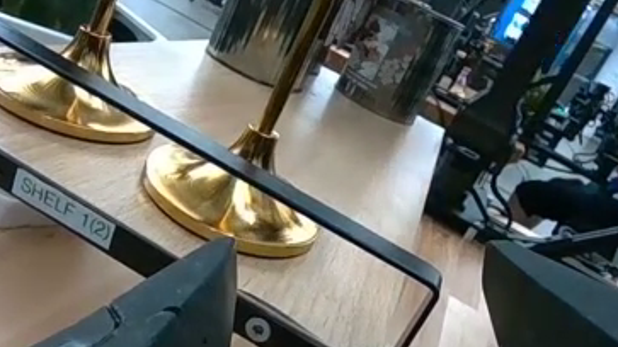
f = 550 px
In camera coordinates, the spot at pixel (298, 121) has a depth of 36.7 cm.
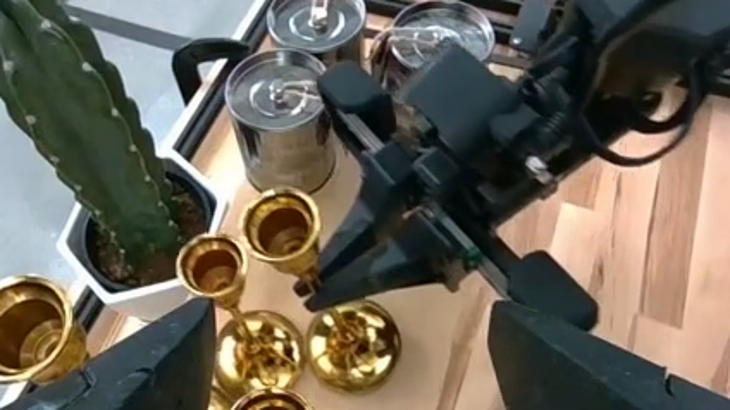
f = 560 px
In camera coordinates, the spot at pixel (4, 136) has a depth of 195.7 cm.
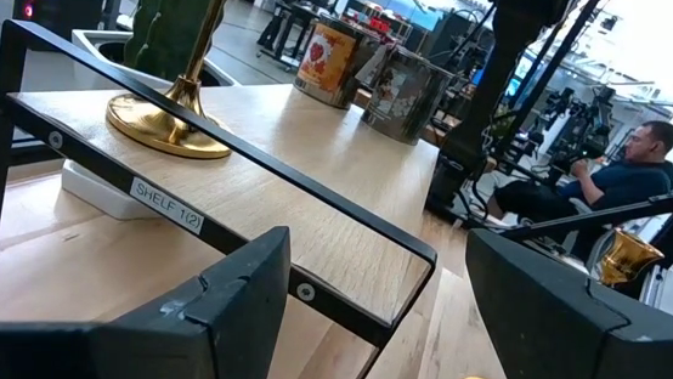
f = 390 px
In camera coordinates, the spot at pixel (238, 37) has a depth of 301.6 cm.
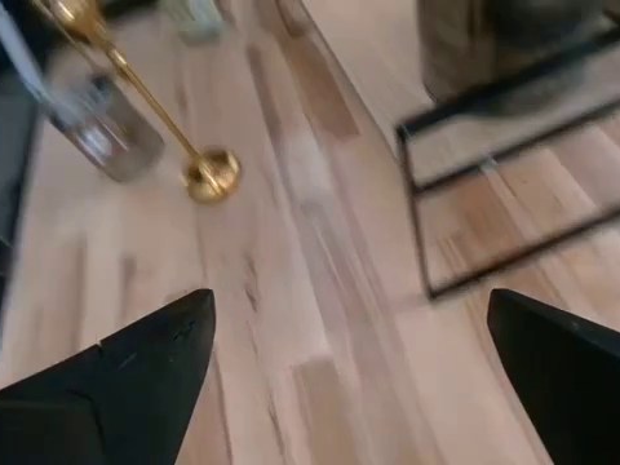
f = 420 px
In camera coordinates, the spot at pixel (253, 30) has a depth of 55.8 cm.
